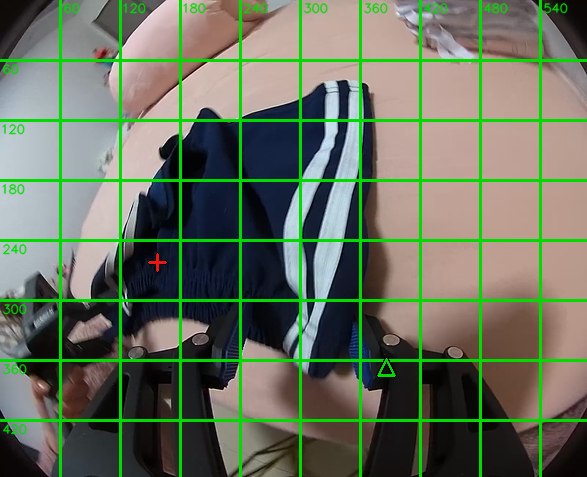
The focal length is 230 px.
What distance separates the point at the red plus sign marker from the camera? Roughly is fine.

8 in

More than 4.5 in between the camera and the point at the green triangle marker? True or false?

False

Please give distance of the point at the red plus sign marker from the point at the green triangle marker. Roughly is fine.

8 in

